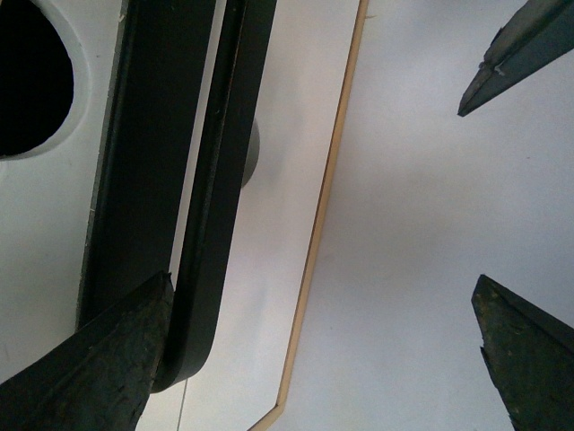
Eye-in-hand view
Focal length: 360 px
How far apart sideways are the gripper tips and the drawer near [48, 233], and in what direction? In cm, please. -> left by 7.0 centimeters
up/down in my cam frame to face the drawer near [48, 233] -> up
